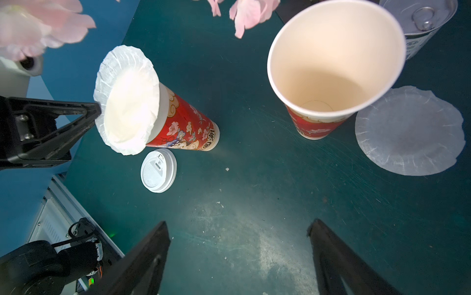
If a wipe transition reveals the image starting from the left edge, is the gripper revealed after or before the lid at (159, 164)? after
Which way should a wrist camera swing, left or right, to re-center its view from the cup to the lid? left
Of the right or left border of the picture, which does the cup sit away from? left
